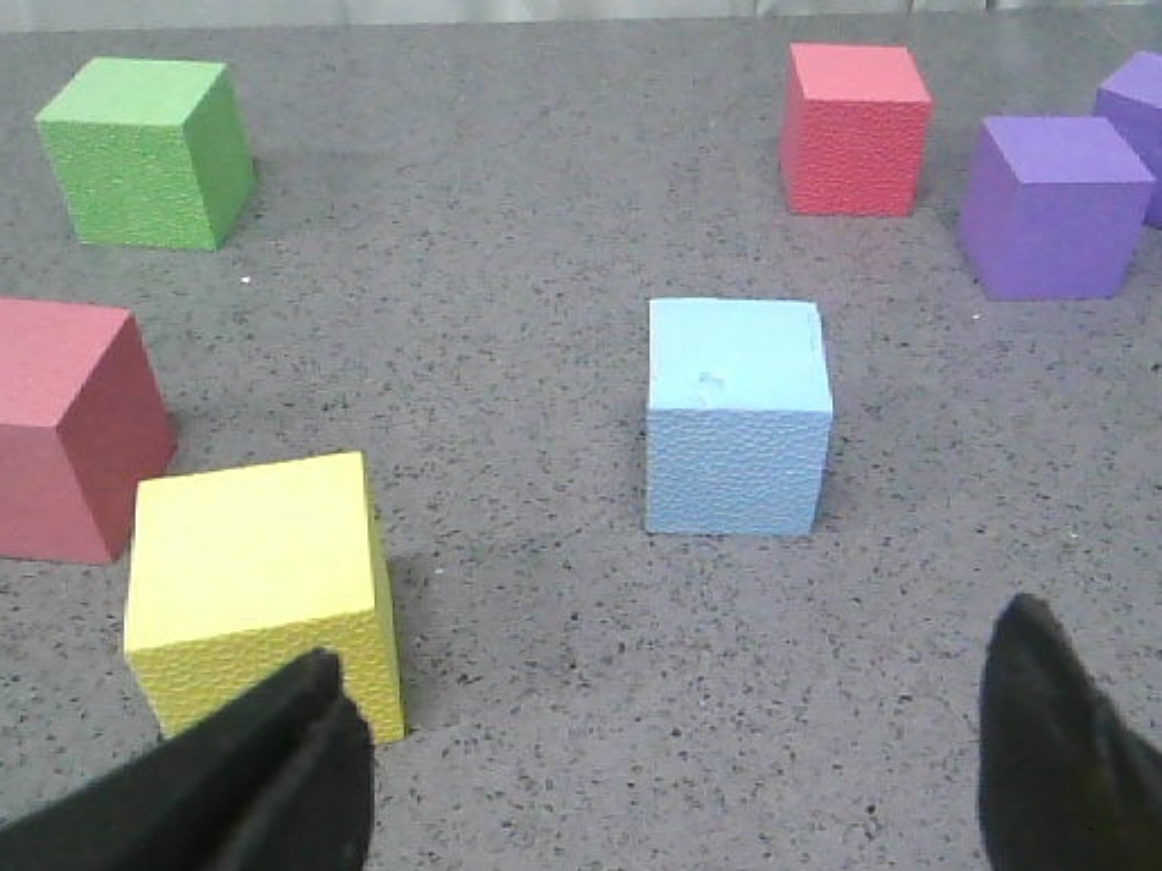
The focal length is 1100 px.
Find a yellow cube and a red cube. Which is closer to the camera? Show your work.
Yellow cube: pixel (260, 569), depth ≈ 29.1 cm
Red cube: pixel (75, 429), depth ≈ 33.8 cm
Depths: 29.1 < 33.8
Closer: yellow cube
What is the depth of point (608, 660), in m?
0.351
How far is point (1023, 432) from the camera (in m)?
0.441
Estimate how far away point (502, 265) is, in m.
0.509
